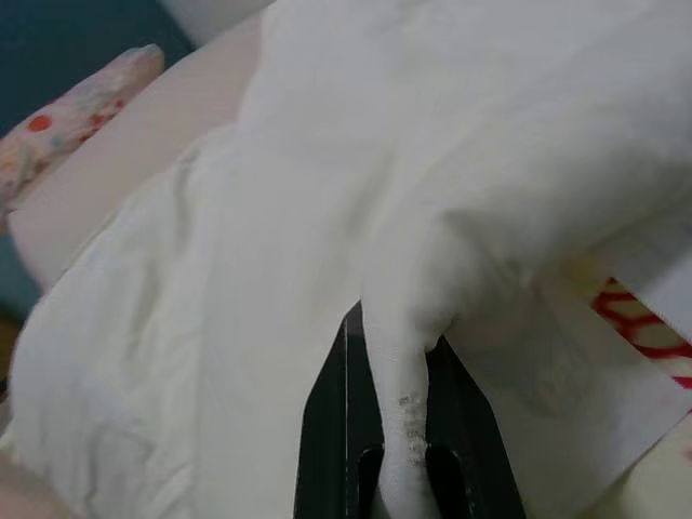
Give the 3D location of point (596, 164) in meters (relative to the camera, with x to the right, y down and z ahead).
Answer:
(0.052, -0.019, 0.091)

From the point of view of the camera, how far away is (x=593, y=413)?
103mm

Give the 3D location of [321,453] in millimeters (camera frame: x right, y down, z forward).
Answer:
(-4, 29, 64)

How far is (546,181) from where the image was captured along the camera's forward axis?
8.7 cm

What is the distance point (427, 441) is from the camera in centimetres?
6.5

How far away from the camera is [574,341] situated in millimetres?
106

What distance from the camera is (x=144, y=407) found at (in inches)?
8.30

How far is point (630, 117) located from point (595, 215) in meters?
0.02

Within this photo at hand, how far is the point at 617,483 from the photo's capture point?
98mm

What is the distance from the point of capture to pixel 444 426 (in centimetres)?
6.6

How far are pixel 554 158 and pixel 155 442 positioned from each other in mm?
200

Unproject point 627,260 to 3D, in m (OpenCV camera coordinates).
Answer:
(0.071, 0.001, 0.111)

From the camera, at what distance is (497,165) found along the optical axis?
9.1cm

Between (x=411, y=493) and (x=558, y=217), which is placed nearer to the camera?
(x=411, y=493)

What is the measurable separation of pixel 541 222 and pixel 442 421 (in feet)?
0.15

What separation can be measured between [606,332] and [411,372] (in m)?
0.07

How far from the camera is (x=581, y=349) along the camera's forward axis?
0.11m

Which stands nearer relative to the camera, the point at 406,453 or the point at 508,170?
the point at 406,453

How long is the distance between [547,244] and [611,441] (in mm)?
51

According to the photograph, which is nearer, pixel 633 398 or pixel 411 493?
pixel 411 493
